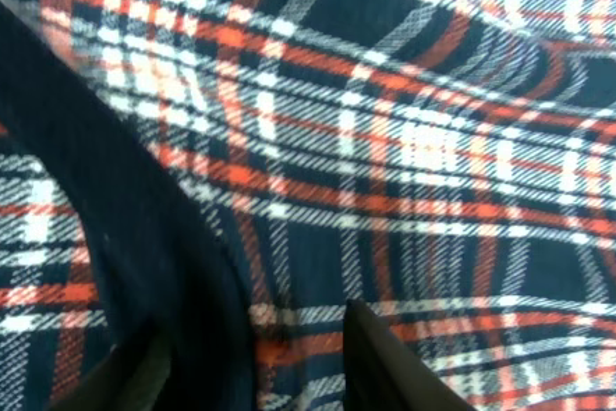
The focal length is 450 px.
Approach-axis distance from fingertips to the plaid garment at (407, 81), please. Roughly 6.7 cm ahead of the tips.
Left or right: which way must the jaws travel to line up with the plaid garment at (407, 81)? Right!
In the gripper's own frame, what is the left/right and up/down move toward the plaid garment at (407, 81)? It's 4.5 cm right and 3.2 cm up in the gripper's frame.
